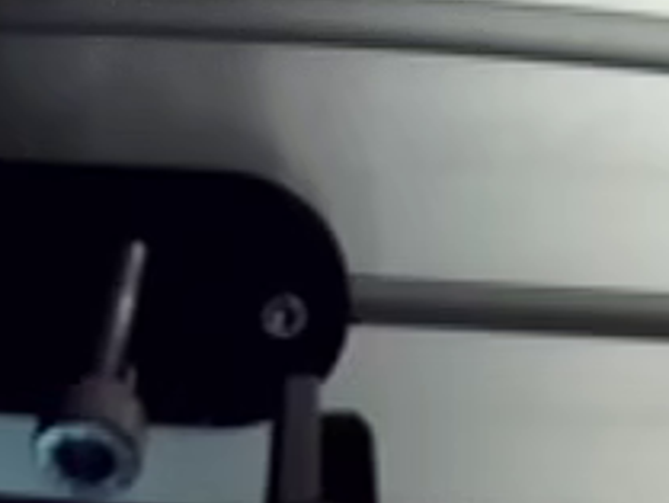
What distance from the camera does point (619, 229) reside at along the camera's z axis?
215 mm

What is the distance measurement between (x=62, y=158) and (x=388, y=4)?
0.062m

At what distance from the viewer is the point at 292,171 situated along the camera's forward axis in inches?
8.34

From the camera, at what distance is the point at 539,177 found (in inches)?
8.35

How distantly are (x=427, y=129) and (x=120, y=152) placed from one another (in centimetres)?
5.3

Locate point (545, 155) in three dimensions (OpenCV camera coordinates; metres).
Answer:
(0.037, -0.017, 0.211)

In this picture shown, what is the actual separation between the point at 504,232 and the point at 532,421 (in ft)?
0.125

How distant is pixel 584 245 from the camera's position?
0.216 m

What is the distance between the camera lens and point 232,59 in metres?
0.205

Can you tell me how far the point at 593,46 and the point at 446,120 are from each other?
2.9 cm

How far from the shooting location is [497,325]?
22.3 centimetres

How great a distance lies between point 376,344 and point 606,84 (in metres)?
0.062

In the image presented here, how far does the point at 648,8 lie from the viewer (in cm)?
20.1

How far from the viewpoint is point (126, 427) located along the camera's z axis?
16.8 centimetres

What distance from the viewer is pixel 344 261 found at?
210 millimetres

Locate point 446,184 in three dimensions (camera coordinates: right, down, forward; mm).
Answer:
(19, -12, 213)

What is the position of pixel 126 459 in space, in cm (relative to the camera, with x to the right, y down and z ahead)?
(-2.9, 2.9, 16.8)

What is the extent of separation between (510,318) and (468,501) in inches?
1.47
